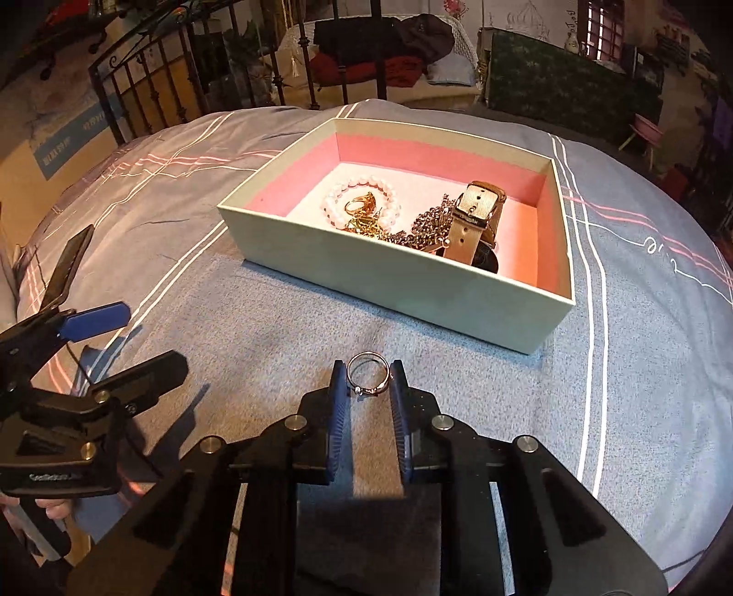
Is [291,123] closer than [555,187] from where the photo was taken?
No

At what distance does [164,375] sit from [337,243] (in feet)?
0.34

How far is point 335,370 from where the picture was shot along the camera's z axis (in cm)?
11.5

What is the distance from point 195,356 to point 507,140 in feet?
1.30

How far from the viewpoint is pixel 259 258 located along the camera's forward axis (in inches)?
6.96

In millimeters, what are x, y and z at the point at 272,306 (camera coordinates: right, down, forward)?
(-55, 7, 160)

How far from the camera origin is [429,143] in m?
0.21

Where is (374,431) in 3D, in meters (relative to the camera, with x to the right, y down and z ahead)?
(0.004, 0.059, 0.114)

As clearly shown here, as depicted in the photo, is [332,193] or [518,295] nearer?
[518,295]

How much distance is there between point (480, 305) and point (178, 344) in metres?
0.17

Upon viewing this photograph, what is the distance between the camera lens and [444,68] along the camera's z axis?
1046mm

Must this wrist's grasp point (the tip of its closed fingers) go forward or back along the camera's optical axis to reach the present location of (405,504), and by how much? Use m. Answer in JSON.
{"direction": "back", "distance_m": 0.037}

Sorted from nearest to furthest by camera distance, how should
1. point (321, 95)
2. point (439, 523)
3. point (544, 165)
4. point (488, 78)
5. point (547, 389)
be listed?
1. point (439, 523)
2. point (547, 389)
3. point (544, 165)
4. point (321, 95)
5. point (488, 78)

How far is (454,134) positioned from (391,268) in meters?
0.15

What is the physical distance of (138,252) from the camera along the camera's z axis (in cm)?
22.2

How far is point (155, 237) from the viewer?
233 mm

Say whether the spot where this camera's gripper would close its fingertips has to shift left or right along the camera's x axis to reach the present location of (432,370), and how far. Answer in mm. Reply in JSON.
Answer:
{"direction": "right", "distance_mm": 31}

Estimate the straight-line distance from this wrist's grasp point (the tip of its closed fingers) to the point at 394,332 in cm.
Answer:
2.7

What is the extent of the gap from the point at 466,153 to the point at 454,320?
0.15 m

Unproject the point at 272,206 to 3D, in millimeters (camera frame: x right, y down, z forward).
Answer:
(-69, -67, 196)

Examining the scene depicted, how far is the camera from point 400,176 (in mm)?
236

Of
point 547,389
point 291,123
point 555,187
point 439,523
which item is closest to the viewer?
point 439,523

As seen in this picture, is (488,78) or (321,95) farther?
(488,78)

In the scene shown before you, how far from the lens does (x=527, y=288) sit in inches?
3.87

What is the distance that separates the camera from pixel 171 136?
465mm

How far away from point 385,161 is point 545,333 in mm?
204

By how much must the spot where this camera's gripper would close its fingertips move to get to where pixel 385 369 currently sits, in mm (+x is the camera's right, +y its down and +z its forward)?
(8, -2, 1)
